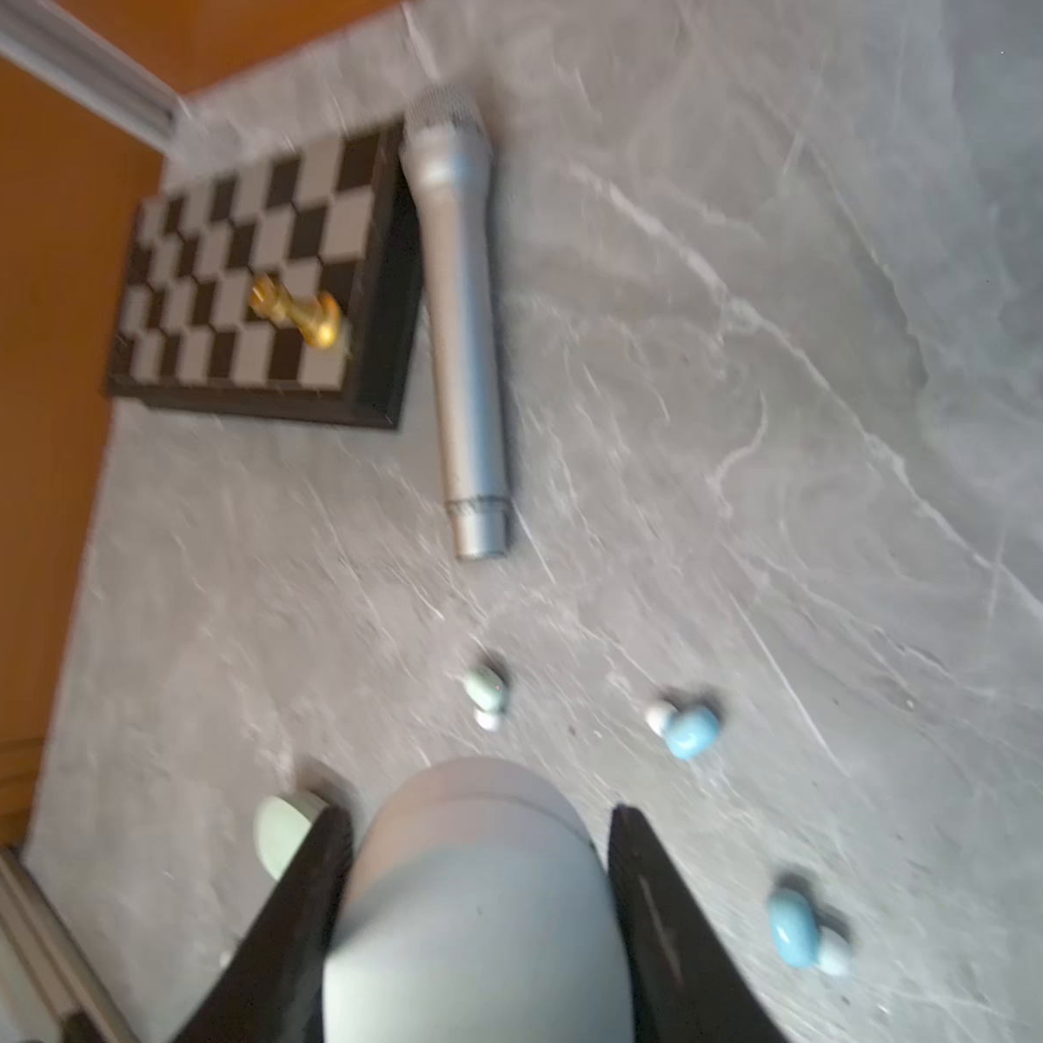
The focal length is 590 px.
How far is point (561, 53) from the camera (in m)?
0.313
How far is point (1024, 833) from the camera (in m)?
0.178
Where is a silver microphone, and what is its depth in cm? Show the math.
Location: (443, 154)
Endpoints: (440, 86), (483, 557)
Size in the image = √((483 - 440)² + (557 - 86)²) = 473 px
Real size ≈ 22.7 cm
Distance = focal length × real size / size in the image = 590 × 22.7 / 473 = 28.3 cm
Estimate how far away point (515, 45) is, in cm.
33.1
